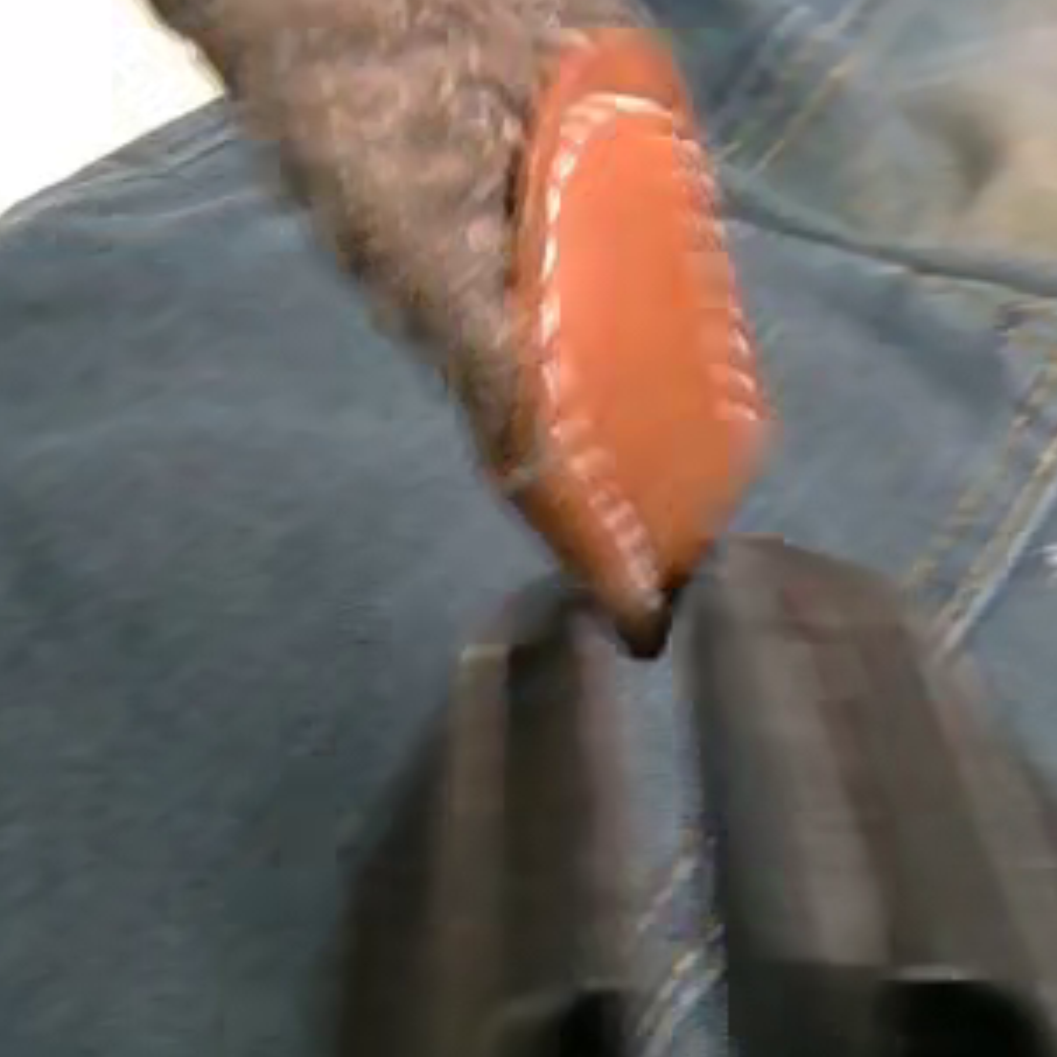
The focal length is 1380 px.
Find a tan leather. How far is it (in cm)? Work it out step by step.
Position in the image: (642, 432)
Endpoints: (627, 638), (653, 36)
Apparent size = √((653 - 627)² + (638 - 36)²) = 603 px
True size ≈ 4.0 cm
Distance = focal length · true size / apparent size = 1380 · 4.0 / 603 = 9.2 cm
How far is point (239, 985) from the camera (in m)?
0.147
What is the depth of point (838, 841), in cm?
6.6
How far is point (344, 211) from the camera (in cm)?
7.9
